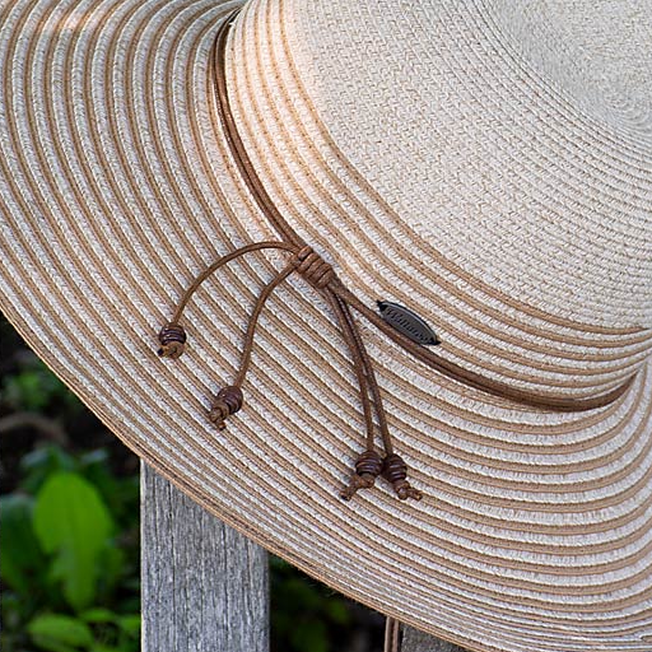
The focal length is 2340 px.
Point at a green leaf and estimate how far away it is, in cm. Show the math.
Location: (73, 534)
Endpoints: (64, 473), (83, 608)
Span in pixels = √((83 - 64)² + (608 - 473)²) = 136 px
Real span ≈ 8.0 cm
Distance from the camera = focal length · real span / span in pixels = 2340 · 8.0 / 136 = 137.6 cm
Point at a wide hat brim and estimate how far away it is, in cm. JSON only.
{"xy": [163, 200], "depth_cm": 79.7}
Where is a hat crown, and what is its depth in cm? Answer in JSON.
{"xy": [494, 126], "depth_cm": 77.6}
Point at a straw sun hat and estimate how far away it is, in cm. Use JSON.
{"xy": [380, 247], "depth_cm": 78.1}
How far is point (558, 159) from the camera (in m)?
0.79
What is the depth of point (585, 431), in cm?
85.4
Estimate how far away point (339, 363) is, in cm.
79.7
